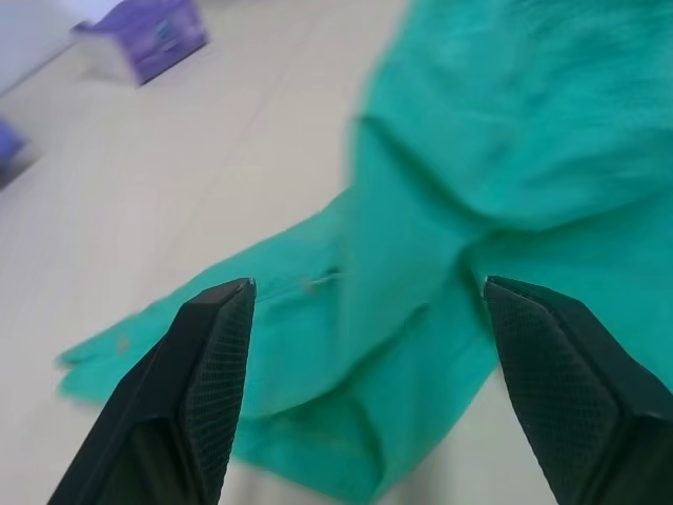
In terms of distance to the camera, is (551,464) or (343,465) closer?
(551,464)

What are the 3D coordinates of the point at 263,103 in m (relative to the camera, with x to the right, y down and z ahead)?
(-0.068, -0.142, 0.393)

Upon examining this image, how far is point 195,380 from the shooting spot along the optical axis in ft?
0.21

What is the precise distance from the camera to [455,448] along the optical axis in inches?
5.92

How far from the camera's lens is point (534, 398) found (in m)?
0.08

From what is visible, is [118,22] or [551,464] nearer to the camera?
[551,464]

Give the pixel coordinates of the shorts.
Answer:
(442, 210)

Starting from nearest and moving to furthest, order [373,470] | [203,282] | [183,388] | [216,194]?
[183,388]
[373,470]
[203,282]
[216,194]

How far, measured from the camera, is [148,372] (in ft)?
0.21

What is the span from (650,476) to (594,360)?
0.054 ft

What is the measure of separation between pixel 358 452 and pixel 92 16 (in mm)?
549

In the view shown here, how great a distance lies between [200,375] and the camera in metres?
0.07

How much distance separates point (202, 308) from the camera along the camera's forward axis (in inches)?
3.08

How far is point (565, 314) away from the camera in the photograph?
2.92 inches

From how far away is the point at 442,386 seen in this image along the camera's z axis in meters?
0.16

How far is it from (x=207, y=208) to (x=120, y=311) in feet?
0.30

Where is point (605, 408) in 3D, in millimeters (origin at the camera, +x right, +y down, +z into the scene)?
(40, 23, 61)

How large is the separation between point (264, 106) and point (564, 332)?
0.37 meters
